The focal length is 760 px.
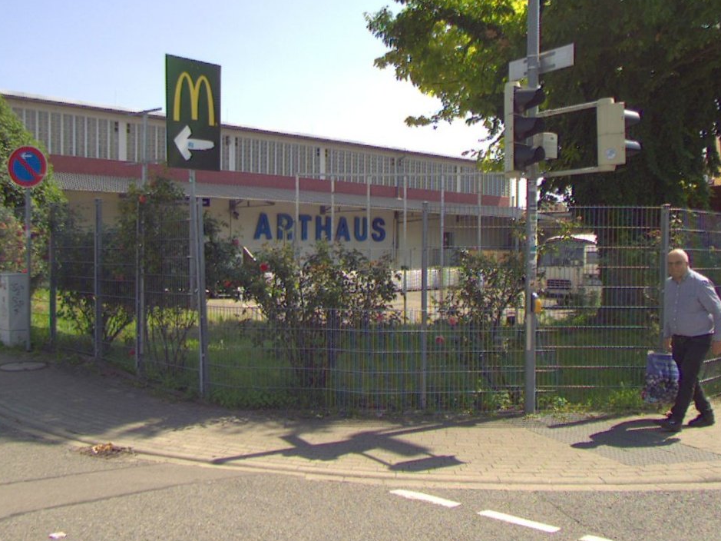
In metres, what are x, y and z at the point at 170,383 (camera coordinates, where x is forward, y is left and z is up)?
(8.58, 2.20, -1.25)

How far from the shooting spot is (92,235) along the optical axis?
32.7 feet

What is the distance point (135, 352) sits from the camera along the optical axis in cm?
1075

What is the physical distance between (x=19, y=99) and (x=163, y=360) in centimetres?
2553

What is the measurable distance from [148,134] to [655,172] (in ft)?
31.6

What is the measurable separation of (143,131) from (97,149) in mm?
26305

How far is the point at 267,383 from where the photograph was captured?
26.1ft

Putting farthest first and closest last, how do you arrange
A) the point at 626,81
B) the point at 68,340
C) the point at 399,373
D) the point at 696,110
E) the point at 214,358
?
1. the point at 696,110
2. the point at 626,81
3. the point at 68,340
4. the point at 214,358
5. the point at 399,373

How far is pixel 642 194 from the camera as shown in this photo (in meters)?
14.5

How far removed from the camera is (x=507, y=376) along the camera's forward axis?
9658 millimetres

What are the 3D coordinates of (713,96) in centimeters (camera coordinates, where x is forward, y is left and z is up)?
(1393, -598, 288)

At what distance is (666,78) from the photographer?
1396cm

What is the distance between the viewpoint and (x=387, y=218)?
4788 centimetres

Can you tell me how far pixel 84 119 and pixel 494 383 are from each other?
29.1 meters

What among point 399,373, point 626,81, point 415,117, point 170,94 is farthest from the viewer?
point 415,117

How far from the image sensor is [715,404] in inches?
305

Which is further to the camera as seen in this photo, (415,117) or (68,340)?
(415,117)

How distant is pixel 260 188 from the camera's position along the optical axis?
38.7 meters

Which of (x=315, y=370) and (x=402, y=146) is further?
(x=402, y=146)

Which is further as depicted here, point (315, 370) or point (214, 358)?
point (214, 358)

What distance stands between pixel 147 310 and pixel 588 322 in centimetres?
919

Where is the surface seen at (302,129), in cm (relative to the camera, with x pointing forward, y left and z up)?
(4211, 334, 750)

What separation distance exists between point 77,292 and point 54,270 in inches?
18.0
